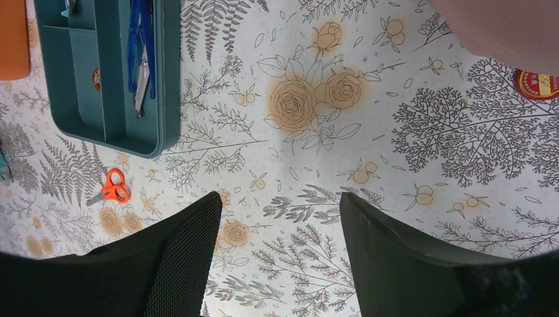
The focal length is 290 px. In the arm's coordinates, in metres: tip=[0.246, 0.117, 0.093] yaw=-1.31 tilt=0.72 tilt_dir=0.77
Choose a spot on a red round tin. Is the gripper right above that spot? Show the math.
Red round tin: at (536, 86)
Where the gripper would land: (326, 157)
Offset right in the image ≈ 0.123 m
Offset up in the image ≈ 0.055 m
Image right, in the arm's axes = (cos(yaw), sin(yaw)) = (cos(-1.31), sin(-1.31)) = (0.258, -0.966)
Image up, in the arm's axes = (-sin(yaw), cos(yaw)) = (0.966, 0.258)
Move = offset right × image right + offset up × image up = 0.123 × (0.258, -0.966) + 0.055 × (0.966, 0.258) = (0.085, -0.105) m
New position = tip + move = (0.246, 0.117) + (0.085, -0.105) = (0.331, 0.012) m
Length of the move = √(0.085² + (-0.105)²) = 0.135 m
Lined up (within 0.02 m)? 0.135 ≥ 0.02, so no
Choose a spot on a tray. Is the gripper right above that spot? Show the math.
Tray: at (84, 39)
Where the gripper would land: (326, 157)
Offset right in the image ≈ -0.259 m
Offset up in the image ≈ 0.105 m
Image right, in the arm's axes = (cos(yaw), sin(yaw)) = (cos(-1.31), sin(-1.31)) = (0.258, -0.966)
Image up, in the arm's axes = (-sin(yaw), cos(yaw)) = (0.966, 0.258)
Move = offset right × image right + offset up × image up = -0.259 × (0.258, -0.966) + 0.105 × (0.966, 0.258) = (0.035, 0.277) m
New position = tip + move = (0.246, 0.117) + (0.035, 0.277) = (0.281, 0.394) m
Length of the move = √(0.035² + 0.277²) = 0.279 m
Lined up (within 0.02 m)? 0.279 ≥ 0.02, so no
